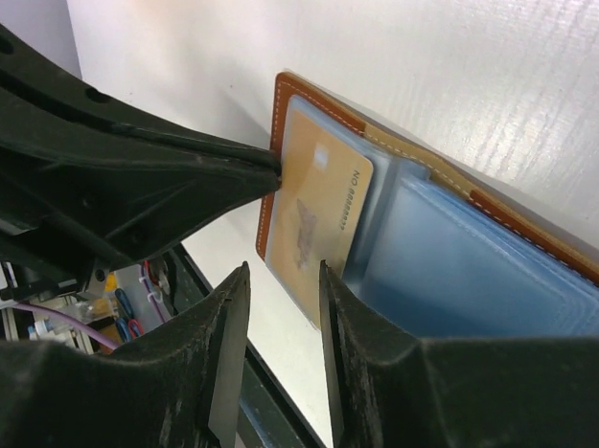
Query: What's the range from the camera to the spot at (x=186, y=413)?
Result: 6.7 centimeters.
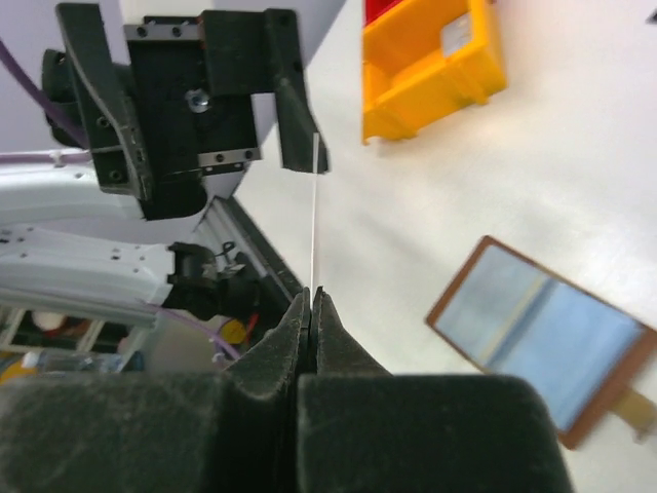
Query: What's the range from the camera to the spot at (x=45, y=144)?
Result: 62.1 centimeters.
